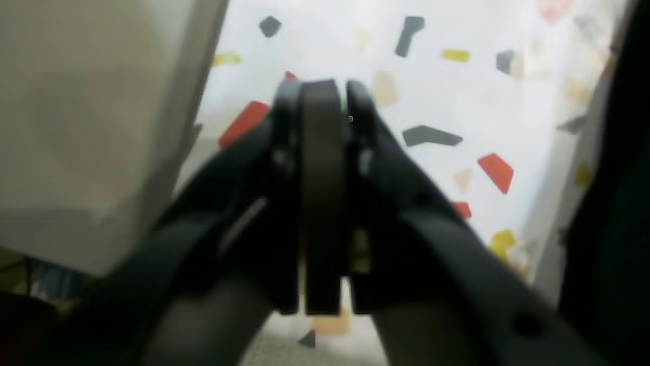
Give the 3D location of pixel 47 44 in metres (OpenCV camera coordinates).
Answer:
(-0.096, -0.048, 0.184)

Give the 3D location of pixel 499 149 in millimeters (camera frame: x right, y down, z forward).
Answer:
(58, -11, 182)

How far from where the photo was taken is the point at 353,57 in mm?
180

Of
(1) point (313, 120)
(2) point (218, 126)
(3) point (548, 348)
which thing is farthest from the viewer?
(2) point (218, 126)

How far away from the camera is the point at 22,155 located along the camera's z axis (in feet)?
0.614

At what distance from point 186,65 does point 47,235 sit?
7.6cm

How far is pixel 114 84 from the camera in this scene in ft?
0.605

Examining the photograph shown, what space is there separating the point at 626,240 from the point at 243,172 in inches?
5.81

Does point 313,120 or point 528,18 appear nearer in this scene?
point 313,120

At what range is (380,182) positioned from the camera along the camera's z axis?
9.0 centimetres

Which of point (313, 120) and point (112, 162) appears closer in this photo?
point (313, 120)

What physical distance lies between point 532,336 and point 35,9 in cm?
18.9

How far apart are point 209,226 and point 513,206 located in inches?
5.12

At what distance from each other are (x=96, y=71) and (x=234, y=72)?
50 millimetres

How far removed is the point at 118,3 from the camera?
18.2 centimetres

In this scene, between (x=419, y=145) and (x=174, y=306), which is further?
(x=419, y=145)

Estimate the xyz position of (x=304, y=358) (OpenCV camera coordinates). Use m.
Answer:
(-0.007, 0.059, 0.188)

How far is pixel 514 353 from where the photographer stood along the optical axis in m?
0.061

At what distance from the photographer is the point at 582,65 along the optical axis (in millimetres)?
179

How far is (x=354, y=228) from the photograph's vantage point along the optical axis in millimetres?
99

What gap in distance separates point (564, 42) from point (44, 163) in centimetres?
18.2

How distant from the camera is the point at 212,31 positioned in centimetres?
18.2

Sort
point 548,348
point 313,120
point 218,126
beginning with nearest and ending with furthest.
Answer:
point 548,348, point 313,120, point 218,126
